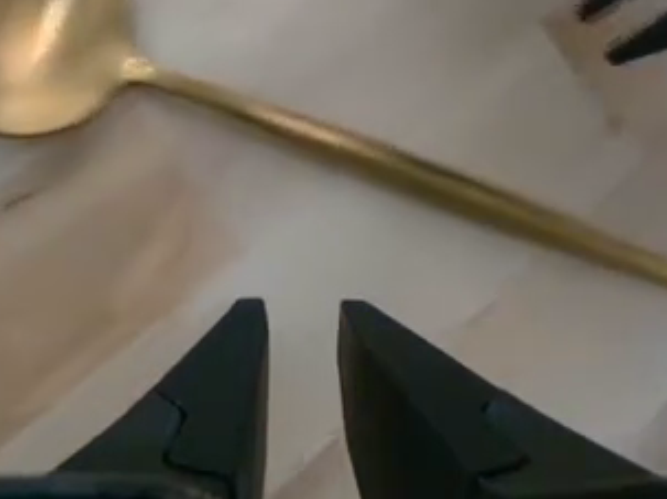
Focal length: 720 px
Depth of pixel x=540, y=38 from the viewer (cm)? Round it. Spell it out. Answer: Eighteen centimetres
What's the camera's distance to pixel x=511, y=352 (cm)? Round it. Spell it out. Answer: Eighteen centimetres
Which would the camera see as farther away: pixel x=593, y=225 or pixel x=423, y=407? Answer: Pixel x=593, y=225
